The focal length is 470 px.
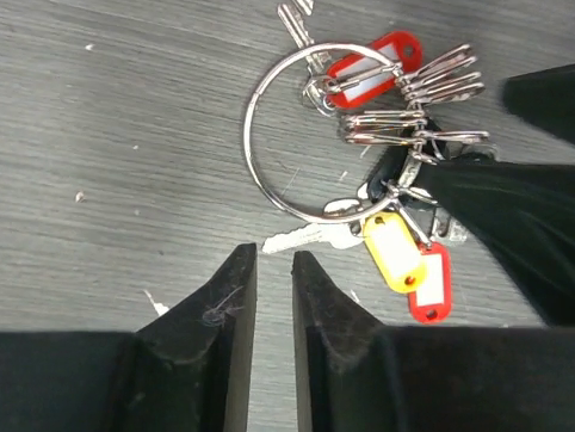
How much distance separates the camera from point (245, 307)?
0.100 m

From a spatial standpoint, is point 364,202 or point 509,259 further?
point 364,202

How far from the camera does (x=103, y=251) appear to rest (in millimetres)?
219

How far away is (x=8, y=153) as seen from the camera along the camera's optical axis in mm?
199

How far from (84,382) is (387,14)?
0.211m

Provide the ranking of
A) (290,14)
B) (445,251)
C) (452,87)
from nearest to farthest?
(290,14) → (452,87) → (445,251)

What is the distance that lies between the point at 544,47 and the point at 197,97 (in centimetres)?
16.8

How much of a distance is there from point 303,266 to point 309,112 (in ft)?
0.364

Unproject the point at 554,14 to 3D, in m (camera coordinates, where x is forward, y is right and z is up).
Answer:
(0.220, 0.127, 0.096)

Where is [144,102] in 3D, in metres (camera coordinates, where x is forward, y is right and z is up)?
(0.202, -0.063, 0.050)

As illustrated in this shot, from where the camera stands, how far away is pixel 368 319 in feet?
0.297

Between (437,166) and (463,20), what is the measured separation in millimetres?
101

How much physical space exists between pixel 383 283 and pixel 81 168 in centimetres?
15.9

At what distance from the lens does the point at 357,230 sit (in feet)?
0.774

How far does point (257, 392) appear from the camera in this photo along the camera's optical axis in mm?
256

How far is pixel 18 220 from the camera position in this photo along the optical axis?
20.8 cm

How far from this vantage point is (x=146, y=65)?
19.8 cm

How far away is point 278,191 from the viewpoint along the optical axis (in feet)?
0.737

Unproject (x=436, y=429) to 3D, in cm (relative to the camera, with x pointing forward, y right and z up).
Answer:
(3.2, 1.0, -1.4)

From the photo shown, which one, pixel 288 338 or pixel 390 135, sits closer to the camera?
pixel 390 135

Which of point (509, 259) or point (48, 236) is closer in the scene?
point (509, 259)

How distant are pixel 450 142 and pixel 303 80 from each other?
0.079 metres

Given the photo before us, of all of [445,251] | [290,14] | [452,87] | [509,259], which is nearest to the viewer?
[509,259]
